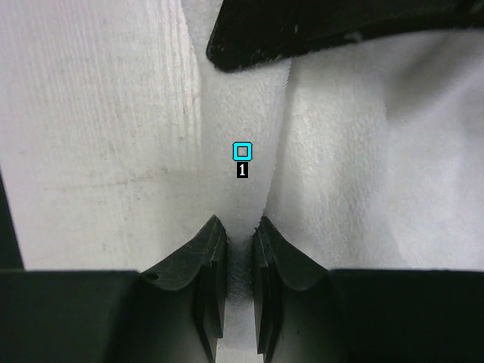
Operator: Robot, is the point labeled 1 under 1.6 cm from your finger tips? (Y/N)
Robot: N
